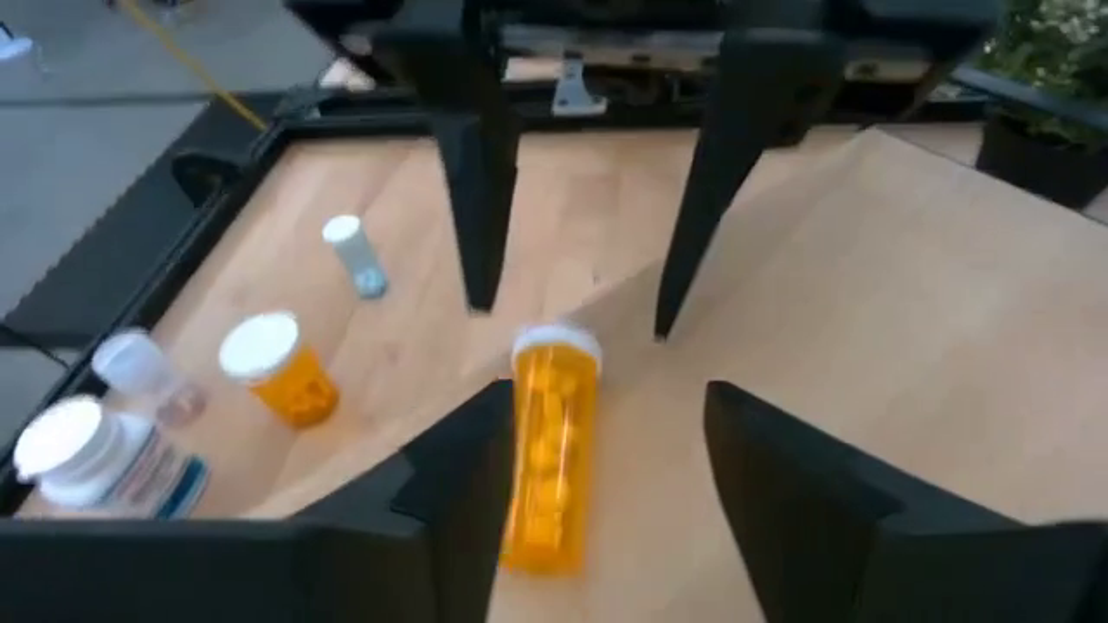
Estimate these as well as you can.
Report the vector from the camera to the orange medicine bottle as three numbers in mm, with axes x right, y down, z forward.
(0, 10, 158)
